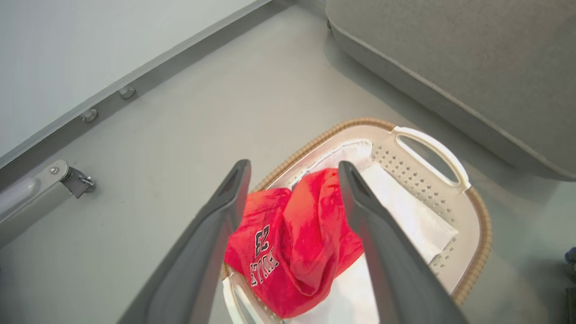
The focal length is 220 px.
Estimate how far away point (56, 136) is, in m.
0.487
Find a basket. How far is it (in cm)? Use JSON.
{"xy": [451, 197], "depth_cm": 27.9}
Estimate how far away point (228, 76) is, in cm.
53.6
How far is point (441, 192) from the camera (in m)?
0.291
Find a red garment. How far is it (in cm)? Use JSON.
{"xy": [294, 245], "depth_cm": 25.4}
